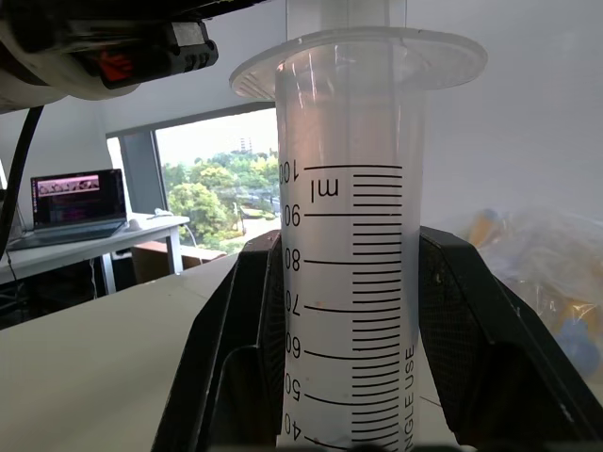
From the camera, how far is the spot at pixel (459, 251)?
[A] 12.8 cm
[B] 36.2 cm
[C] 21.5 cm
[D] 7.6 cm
[D] 7.6 cm

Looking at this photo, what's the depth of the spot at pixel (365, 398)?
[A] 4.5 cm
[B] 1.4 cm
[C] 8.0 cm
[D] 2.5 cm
[C] 8.0 cm

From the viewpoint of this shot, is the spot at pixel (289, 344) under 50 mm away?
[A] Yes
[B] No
[B] No

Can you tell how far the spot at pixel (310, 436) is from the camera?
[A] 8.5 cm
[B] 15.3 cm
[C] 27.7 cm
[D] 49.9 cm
[A] 8.5 cm

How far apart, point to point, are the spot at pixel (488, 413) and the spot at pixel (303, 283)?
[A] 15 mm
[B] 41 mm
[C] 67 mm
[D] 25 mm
[B] 41 mm

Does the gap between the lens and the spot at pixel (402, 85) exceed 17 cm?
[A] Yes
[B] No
[B] No

